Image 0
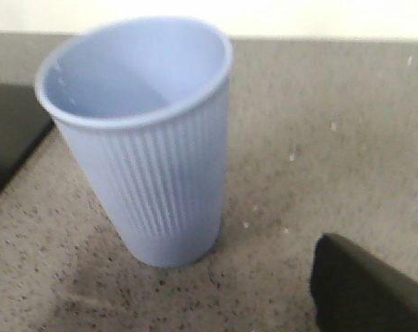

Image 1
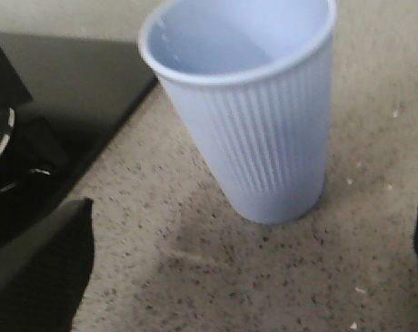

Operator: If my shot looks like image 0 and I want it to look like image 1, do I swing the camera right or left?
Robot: left
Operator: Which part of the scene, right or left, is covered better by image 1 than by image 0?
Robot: left
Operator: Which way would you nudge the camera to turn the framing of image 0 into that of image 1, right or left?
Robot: left
